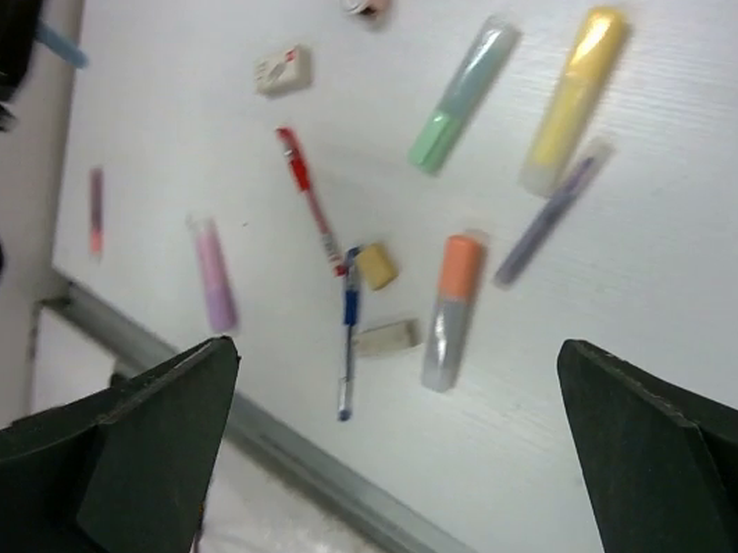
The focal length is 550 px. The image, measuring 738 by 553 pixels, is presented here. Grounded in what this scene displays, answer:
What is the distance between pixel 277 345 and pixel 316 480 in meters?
0.129

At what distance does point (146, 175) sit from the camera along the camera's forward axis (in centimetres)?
63.1

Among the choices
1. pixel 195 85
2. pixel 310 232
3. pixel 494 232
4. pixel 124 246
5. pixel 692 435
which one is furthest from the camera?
pixel 124 246

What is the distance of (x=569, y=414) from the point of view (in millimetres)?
137

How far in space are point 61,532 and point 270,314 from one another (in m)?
0.451

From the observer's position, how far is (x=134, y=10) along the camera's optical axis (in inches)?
24.83

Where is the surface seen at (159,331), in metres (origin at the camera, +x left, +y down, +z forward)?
(0.237, 0.062, 0.631)

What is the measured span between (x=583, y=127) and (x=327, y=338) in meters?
0.268

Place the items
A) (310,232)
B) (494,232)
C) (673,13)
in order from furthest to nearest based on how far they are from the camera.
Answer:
(310,232) > (494,232) > (673,13)

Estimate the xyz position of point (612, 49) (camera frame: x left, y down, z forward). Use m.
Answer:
(-0.149, -0.139, 0.325)

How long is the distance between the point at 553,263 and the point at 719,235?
0.324 feet

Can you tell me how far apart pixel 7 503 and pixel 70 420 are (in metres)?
0.026

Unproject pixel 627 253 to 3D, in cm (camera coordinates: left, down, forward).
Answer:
(-16.3, -1.4, 33.6)

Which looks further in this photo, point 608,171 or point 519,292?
point 519,292

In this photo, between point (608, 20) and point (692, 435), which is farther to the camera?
point (608, 20)

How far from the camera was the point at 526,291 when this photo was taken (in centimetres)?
37.6

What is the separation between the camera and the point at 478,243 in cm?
39.5

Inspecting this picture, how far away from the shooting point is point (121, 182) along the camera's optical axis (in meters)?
0.661

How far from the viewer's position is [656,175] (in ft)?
1.064

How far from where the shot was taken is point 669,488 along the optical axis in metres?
0.085

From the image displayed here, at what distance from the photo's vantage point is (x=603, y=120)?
0.341 meters

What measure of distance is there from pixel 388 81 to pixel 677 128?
0.217 meters

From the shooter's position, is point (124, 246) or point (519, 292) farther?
point (124, 246)
